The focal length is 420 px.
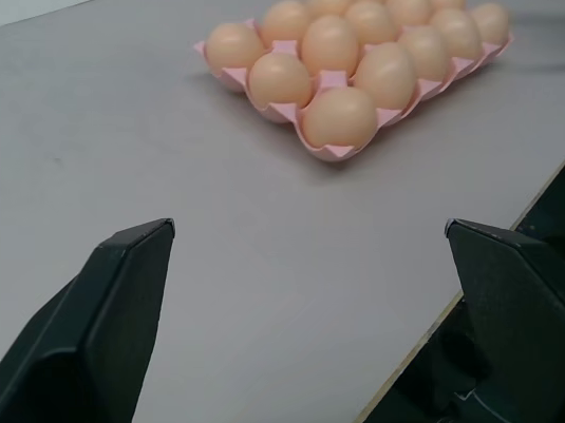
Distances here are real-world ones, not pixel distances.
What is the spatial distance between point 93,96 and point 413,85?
0.209 m

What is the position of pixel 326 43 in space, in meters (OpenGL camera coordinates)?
(0.028, 0.108, -0.267)

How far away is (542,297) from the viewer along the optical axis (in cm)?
7.0

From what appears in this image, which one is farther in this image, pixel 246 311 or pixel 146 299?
pixel 246 311

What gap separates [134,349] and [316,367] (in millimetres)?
120

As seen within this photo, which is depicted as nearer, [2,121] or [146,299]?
[146,299]

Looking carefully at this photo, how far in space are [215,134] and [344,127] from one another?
0.084m

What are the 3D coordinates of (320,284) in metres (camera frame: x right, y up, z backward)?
(0.018, -0.036, -0.205)

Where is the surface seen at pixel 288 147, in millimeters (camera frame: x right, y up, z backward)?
(4, 41, -267)

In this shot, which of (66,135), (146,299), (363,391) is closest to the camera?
(146,299)

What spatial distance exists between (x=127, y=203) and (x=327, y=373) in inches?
5.29

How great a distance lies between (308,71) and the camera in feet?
0.902

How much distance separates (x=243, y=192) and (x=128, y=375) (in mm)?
170

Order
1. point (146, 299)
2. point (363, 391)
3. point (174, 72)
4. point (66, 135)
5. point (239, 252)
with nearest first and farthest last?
point (146, 299)
point (363, 391)
point (239, 252)
point (66, 135)
point (174, 72)

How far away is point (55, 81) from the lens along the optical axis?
280 millimetres

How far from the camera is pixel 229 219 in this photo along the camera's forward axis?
0.734 ft

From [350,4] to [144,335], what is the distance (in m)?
0.295

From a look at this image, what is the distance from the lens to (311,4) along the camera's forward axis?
307 millimetres

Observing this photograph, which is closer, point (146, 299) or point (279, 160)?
point (146, 299)

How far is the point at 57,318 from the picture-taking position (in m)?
0.062

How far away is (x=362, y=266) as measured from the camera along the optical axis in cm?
21.4

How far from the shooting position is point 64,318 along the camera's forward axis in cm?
6.2

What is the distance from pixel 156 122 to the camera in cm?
26.6
